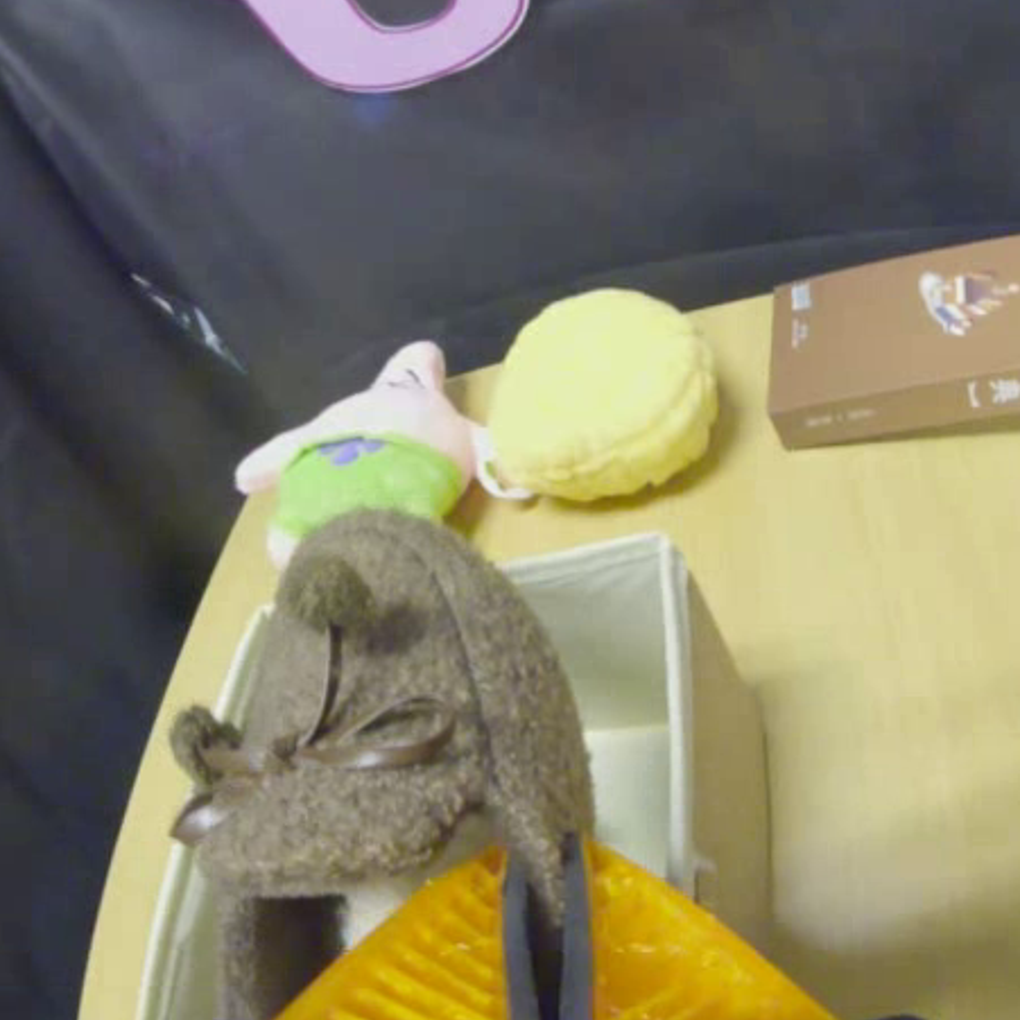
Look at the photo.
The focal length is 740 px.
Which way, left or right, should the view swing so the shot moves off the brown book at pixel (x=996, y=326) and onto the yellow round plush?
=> left
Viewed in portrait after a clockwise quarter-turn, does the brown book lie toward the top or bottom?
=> bottom
